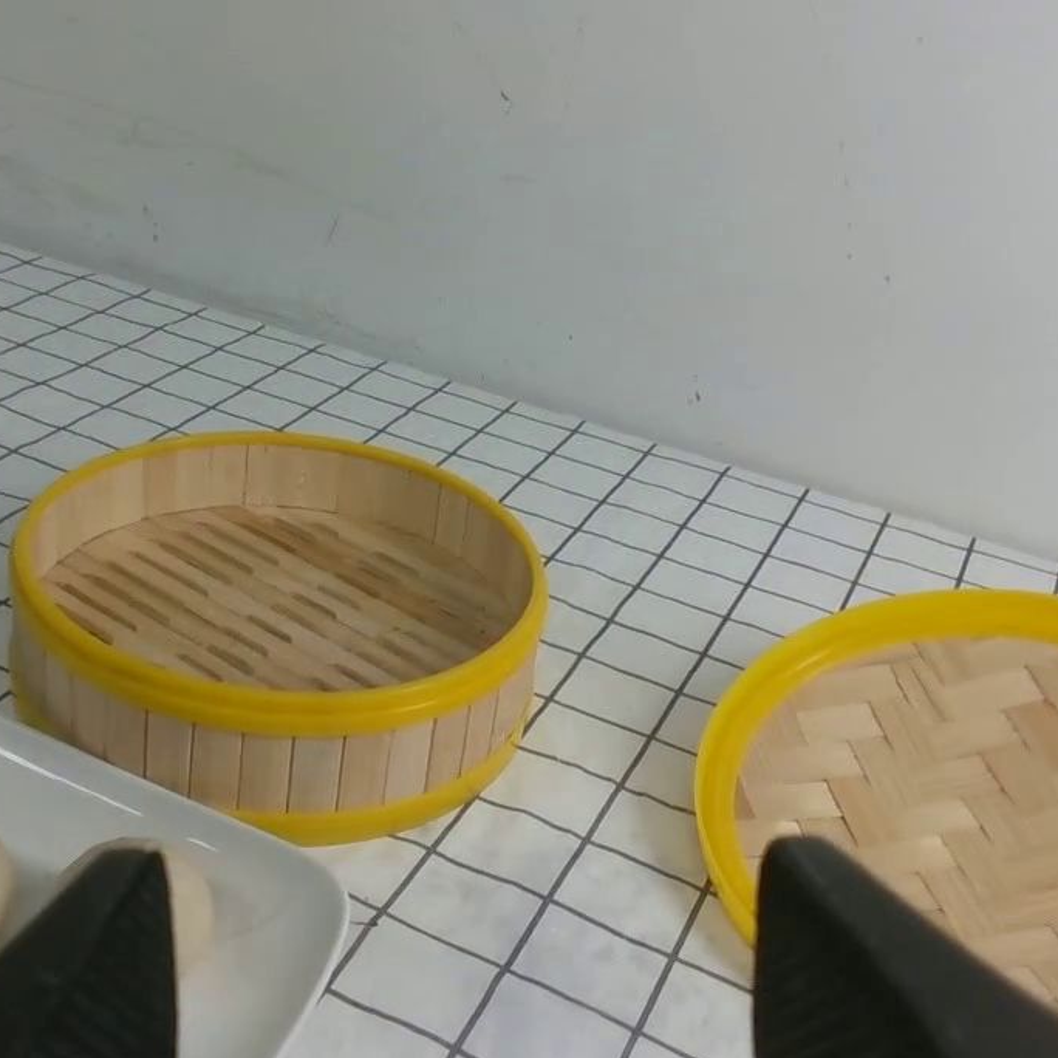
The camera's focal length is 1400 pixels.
Confirm or deny: the basket near (283, 590) is wider than 4 inches. (yes/no)
Yes

Give me the depth of the basket near (283, 590). Give it in inches. A rough figure will do. Tell me briefly.
The depth of the basket near (283, 590) is 25 inches.

